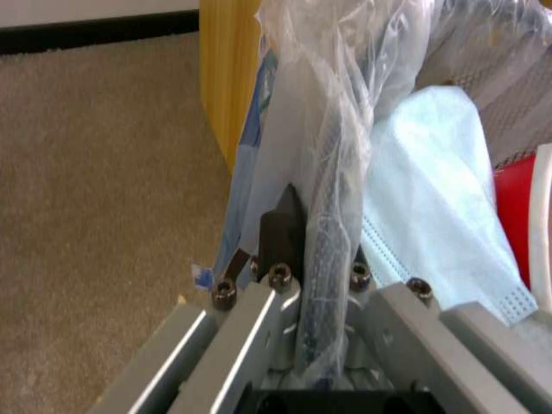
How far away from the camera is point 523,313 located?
0.115 meters

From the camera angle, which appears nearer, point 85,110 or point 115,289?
point 115,289

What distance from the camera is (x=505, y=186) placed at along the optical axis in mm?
144

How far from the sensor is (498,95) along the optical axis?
0.525ft

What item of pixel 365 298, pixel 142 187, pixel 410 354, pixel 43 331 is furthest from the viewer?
pixel 142 187

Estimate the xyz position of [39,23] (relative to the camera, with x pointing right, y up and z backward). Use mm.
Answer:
(-598, 348, -698)

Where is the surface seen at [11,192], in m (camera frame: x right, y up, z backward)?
(-0.517, 0.023, -0.538)

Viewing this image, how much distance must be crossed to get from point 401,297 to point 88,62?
0.901 metres

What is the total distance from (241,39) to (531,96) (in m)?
0.378

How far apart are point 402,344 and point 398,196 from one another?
58mm

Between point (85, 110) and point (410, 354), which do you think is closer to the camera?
point (410, 354)

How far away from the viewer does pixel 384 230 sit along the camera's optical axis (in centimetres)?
12.1

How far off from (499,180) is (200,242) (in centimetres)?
49.8

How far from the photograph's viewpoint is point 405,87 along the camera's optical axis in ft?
0.381

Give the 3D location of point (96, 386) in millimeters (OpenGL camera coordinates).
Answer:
(-275, -203, -422)

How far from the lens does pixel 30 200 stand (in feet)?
1.764

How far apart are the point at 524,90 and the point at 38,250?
0.670 metres

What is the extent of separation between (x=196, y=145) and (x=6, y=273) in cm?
38.8

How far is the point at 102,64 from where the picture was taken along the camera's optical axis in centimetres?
74.2

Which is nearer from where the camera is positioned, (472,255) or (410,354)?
(410,354)

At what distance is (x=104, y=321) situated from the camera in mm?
465

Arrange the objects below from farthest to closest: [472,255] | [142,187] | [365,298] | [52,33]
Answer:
1. [52,33]
2. [142,187]
3. [472,255]
4. [365,298]

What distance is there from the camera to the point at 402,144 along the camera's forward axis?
121 millimetres
